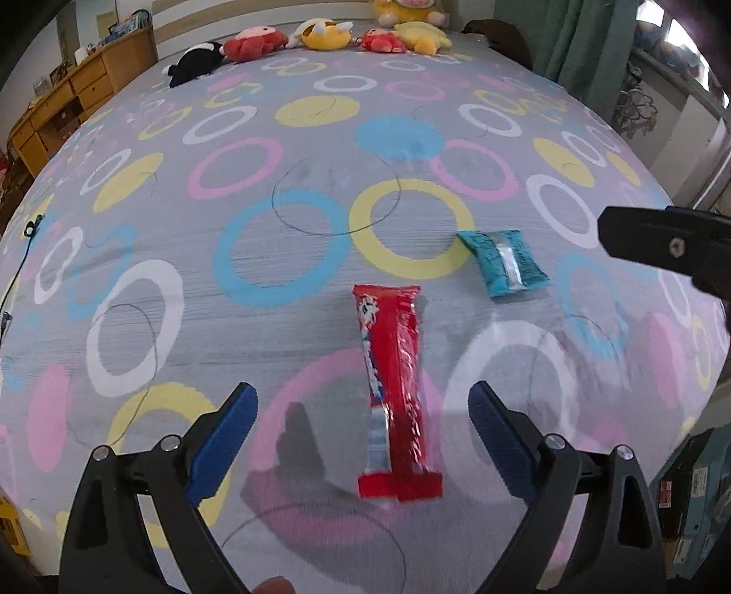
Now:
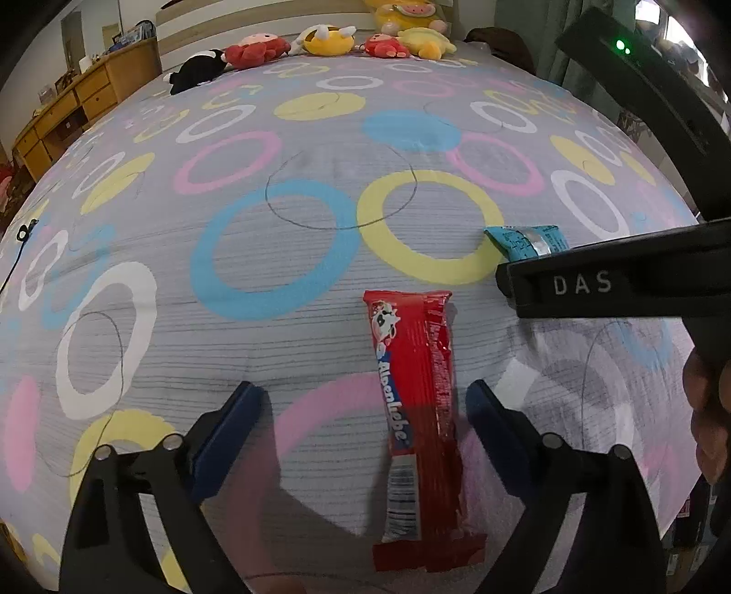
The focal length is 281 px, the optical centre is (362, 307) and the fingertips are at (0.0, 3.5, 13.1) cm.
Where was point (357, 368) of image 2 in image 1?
[348, 344]
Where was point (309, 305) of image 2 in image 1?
[310, 296]
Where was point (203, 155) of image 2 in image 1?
[211, 159]
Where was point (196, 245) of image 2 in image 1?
[216, 247]
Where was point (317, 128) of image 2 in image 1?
[315, 136]
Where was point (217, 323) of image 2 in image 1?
[239, 311]
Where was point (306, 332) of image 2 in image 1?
[308, 317]
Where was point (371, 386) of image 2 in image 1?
[358, 358]
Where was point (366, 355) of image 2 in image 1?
[354, 334]
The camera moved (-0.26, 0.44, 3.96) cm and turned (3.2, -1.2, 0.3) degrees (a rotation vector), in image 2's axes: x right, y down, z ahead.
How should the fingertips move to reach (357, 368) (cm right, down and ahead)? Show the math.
In image 1: (348, 344)
Lens distortion: small
Without the rotation = (348, 344) rotated by (-3.2, 1.2, -0.3) degrees = (354, 360)
Parallax in y = 360 - 368 = -8 px, too small to triangulate
Estimated depth ~ 11.4 cm
Right of the camera = (x - centre x) * depth / focal length = (357 - 362) * 11.4 / 281 = -0.2 cm
Down from the camera = (y - centre y) * depth / focal length = (368 - 307) * 11.4 / 281 = 2.5 cm
Offset = (right, down, depth) - fingertips = (-0.2, 2.5, 11.4) - (0.0, 3.5, 13.1) = (-0.2, -1.0, -1.7) cm
Would the fingertips close on that exact spot? maybe
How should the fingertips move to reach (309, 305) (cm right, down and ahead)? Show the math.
In image 1: (310, 296)
Lens distortion: small
Without the rotation = (310, 296) rotated by (-3.2, 1.2, -0.3) degrees = (316, 312)
Parallax in x = 316 - 309 = 7 px, too small to triangulate
Estimated depth ~ 12.9 cm
Right of the camera = (x - centre x) * depth / focal length = (309 - 362) * 12.9 / 281 = -2.4 cm
Down from the camera = (y - centre y) * depth / focal length = (305 - 307) * 12.9 / 281 = -0.1 cm
Offset = (right, down, depth) - fingertips = (-2.4, -0.1, 12.9) - (0.0, 3.5, 13.1) = (-2.4, -3.6, -0.2) cm
Would the fingertips close on that exact spot? no
